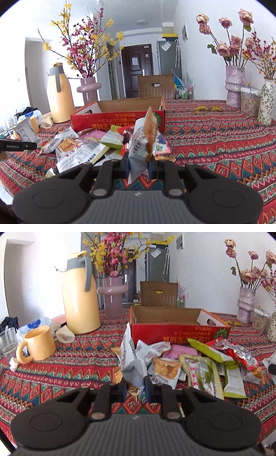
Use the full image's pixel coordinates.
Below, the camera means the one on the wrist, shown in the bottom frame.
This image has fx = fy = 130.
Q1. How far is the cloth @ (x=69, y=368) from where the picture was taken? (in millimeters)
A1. 284

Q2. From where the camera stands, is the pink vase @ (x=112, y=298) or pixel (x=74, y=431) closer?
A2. pixel (x=74, y=431)

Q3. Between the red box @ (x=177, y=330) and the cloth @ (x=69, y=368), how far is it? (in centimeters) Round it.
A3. 30

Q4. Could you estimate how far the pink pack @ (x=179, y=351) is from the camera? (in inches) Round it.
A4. 12

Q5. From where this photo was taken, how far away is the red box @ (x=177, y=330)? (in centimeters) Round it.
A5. 34

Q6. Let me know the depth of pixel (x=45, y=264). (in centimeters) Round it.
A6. 198

